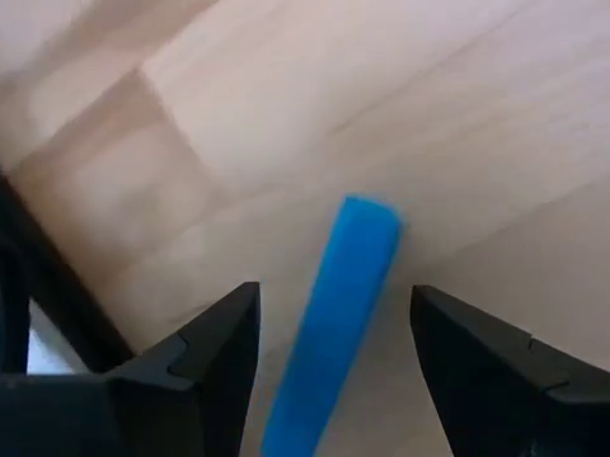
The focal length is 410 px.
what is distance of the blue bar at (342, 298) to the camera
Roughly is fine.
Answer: ~102 millimetres
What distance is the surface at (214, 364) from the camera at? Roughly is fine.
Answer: ~66 millimetres
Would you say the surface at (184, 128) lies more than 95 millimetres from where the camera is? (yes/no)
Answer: yes
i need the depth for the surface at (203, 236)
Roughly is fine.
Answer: ~129 millimetres
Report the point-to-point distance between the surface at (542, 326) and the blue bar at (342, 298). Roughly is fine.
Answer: ~66 millimetres
